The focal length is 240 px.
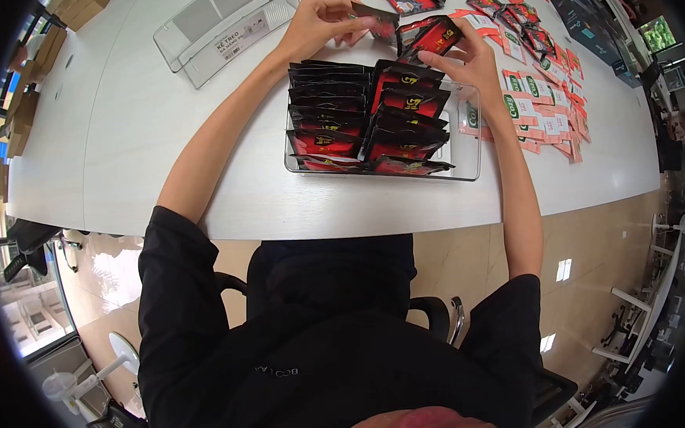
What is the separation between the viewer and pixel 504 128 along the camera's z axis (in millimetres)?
237

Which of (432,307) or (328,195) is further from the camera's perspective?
(432,307)

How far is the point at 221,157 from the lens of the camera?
0.262m

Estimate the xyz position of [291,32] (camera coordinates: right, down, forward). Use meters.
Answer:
(-0.065, -0.217, 0.222)

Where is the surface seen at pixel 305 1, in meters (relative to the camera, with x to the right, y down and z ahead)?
(-0.049, -0.253, 0.200)

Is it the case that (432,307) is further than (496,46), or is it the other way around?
(432,307)

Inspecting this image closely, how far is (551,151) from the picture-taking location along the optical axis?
11.76 inches

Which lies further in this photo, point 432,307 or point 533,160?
point 432,307

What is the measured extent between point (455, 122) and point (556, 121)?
0.240 meters

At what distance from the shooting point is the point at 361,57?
0.933ft

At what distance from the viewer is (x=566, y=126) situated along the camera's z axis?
0.909ft

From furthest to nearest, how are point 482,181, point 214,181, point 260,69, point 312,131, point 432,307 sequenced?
point 432,307 → point 482,181 → point 214,181 → point 260,69 → point 312,131

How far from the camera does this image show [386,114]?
19.4cm

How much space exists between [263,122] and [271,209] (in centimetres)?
11.1

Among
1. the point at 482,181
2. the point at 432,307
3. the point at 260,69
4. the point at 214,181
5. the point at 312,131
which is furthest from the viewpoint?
the point at 432,307

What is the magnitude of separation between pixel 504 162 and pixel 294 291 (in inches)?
17.73

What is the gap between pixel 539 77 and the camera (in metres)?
0.287

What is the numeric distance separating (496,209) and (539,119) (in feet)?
0.618

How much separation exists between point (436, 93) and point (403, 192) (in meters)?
0.130

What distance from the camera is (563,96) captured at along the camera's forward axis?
0.276 metres

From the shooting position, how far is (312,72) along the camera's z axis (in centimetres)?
18.5

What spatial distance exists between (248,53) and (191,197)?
22.7 cm

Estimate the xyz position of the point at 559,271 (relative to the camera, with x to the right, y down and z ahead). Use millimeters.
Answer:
(1450, 437, 1073)
